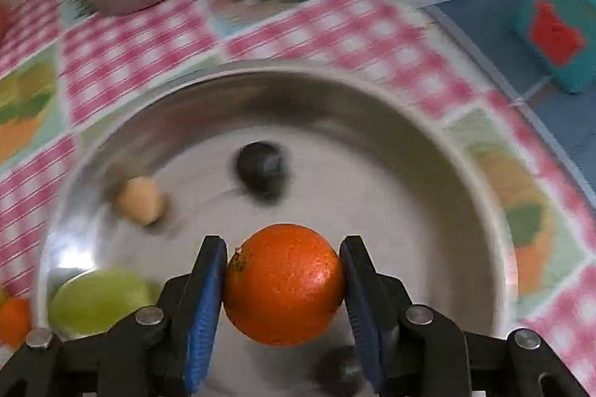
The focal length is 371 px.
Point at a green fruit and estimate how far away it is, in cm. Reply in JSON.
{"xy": [97, 302], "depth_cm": 15.1}
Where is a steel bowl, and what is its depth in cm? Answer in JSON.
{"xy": [411, 189], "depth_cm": 18.0}
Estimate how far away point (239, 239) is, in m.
0.19
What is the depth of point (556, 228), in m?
0.16
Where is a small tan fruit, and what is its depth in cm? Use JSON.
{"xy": [142, 200], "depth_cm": 18.9}
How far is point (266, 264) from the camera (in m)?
0.10
